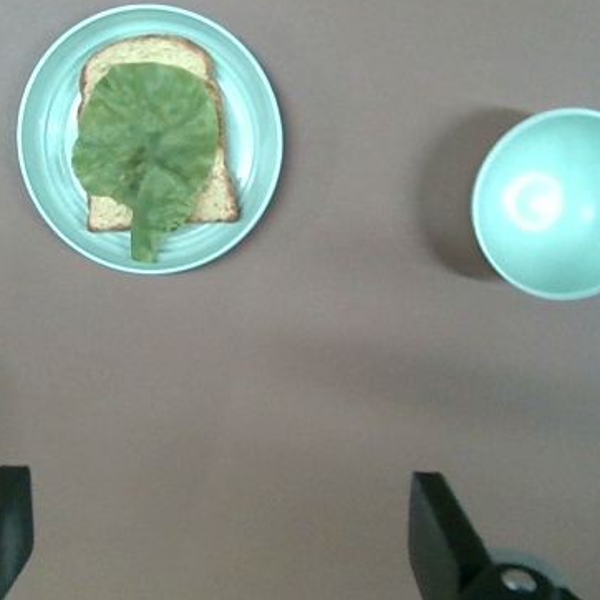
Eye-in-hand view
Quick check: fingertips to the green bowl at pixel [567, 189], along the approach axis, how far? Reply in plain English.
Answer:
The remaining forward travel before the fingers are even with the green bowl at pixel [567, 189] is 33.7 centimetres.
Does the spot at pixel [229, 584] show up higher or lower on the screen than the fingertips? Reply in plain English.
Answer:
The spot at pixel [229, 584] is lower in the picture.
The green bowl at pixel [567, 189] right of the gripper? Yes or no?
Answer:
Yes.
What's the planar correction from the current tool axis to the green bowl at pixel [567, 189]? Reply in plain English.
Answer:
To line the gripper up with the green bowl at pixel [567, 189] in its own frame, it should move 24.5 centimetres right and 9.0 centimetres up.
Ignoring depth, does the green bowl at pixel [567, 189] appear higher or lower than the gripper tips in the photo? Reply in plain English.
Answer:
The green bowl at pixel [567, 189] is higher in the photo.
